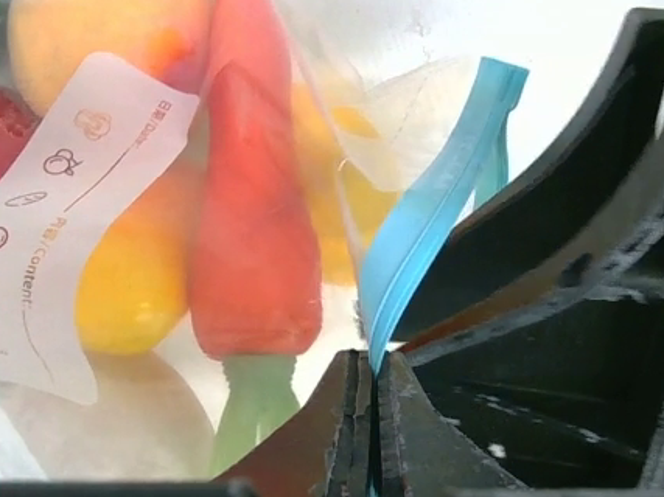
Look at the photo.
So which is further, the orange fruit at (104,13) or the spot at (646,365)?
the orange fruit at (104,13)
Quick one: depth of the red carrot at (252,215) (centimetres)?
approx. 22.9 cm
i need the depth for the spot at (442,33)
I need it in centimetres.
approx. 32.9 cm
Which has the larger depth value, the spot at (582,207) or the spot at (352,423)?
the spot at (582,207)
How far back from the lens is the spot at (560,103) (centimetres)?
approx. 34.2 cm
